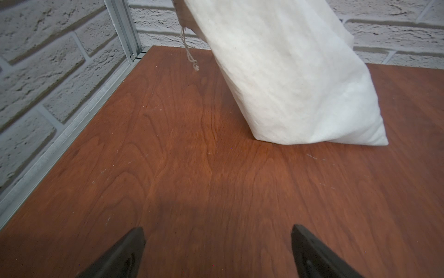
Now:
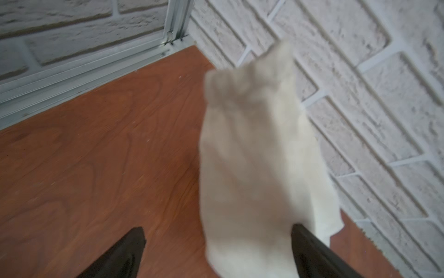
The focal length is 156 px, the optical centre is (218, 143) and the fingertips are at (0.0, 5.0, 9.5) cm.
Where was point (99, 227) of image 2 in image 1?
[163, 171]
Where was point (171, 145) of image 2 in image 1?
[180, 102]
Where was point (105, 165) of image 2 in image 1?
[141, 138]
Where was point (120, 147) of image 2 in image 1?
[144, 123]
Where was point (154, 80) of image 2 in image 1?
[139, 78]
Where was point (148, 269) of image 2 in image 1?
[220, 177]
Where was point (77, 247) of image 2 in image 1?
[156, 189]
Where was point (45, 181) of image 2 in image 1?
[107, 167]
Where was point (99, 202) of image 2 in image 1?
[152, 158]
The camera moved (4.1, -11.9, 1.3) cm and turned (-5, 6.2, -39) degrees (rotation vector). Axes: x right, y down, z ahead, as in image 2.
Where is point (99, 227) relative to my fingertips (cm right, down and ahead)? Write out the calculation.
In image 1: (163, 171)
Lens distortion: small
Without the rotation = (163, 171) rotated by (5, -6.2, 39) degrees = (143, 111)
Disparity in y = 111 - 227 = -116 px
Pixels from centre = 111 - 143 = -32 px
Depth = (focal length * move down - pixels from centre * move ahead) / disparity = (156 * (-11.9) - (-32) * 1.3) / (-116) = (-1856.4 - (-41.6)) / (-116) = -1814.8 / (-116) = 15.6 cm
Right of the camera ≈ -11.9 cm
Down from the camera ≈ 7.8 cm
Offset = (right, down, depth) - fingertips = (-11.9, 7.8, 15.6) - (0.0, 5.0, 9.5) = (-11.9, 2.8, 6.1) cm
Would the fingertips close on that exact spot? no
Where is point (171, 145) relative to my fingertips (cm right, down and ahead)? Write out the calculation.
In image 1: (180, 102)
Lens distortion: small
Without the rotation = (180, 102) rotated by (5, -6.2, 39) degrees = (203, 65)
Disparity in y = 65 - 145 = -80 px
Pixels from centre = 65 - 143 = -78 px
Depth = (focal length * move down - pixels from centre * move ahead) / disparity = (156 * (-11.9) - (-78) * 1.3) / (-80) = (-1856.4 - (-101.4)) / (-80) = -1755 / (-80) = 21.9 cm
Right of the camera = (x - centre x) * depth / focal length = (171 - 218) * 21.9 / 156 = -6.6 cm
Down from the camera = (y - centre y) * depth / focal length = (145 - 143) * 21.9 / 156 = 0.3 cm
Offset = (right, down, depth) - fingertips = (-6.6, 0.3, 21.9) - (0.0, 5.0, 9.5) = (-6.6, -4.7, 12.4) cm
Would the fingertips close on that exact spot? no
